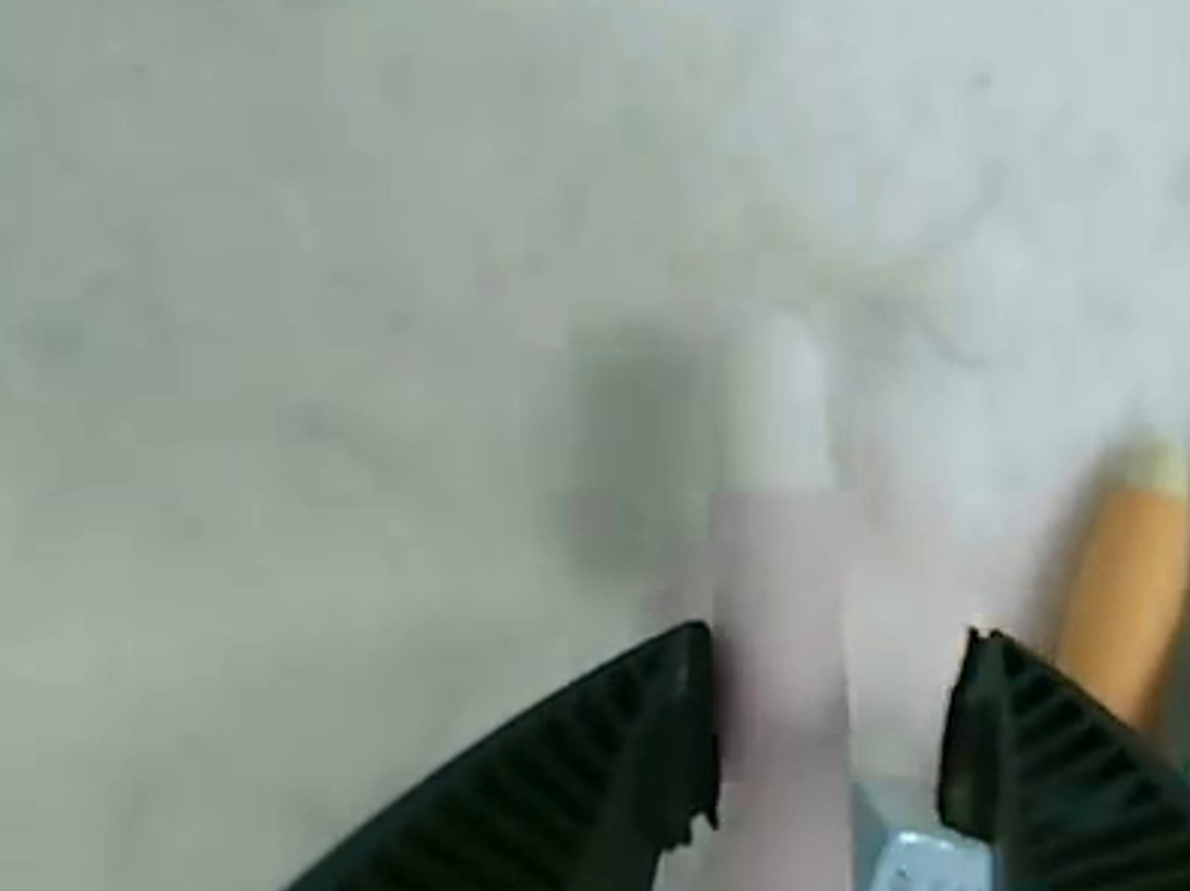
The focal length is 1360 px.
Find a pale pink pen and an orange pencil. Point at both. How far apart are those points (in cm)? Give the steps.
Pale pink pen: at (783, 850), depth: about 13.4 cm
Orange pencil: at (1134, 572), depth: about 15.4 cm
Offset across the image: about 4.7 cm
Depth offset = 15.4 - 13.4 = 2.0 cm
Straight-line distance = sqrt(offset across the image^2 + depth offset^2) = sqrt(4.7^2 + 2.0^2) = 5.1 cm
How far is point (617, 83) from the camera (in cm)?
14.6
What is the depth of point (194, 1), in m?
0.138
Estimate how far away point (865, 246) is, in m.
0.152
